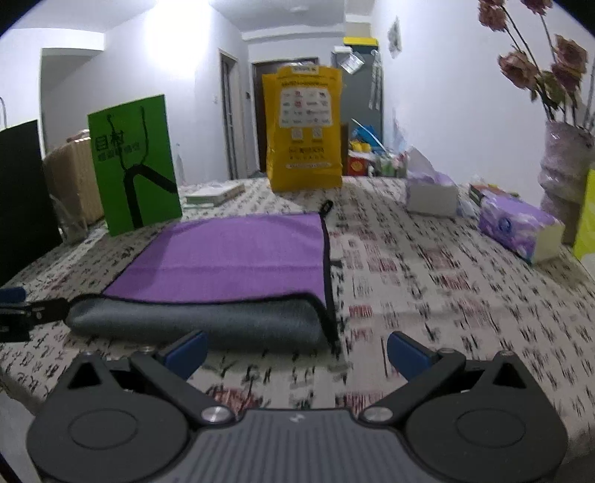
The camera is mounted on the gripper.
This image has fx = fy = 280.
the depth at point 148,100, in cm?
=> ~41.2 cm
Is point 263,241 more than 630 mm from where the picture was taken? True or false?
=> false
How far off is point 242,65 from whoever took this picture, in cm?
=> ~361.1 cm
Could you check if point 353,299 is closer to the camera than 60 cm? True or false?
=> true
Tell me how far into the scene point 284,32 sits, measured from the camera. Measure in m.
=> ~3.369 m
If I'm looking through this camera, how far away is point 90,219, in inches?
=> ~21.9 in
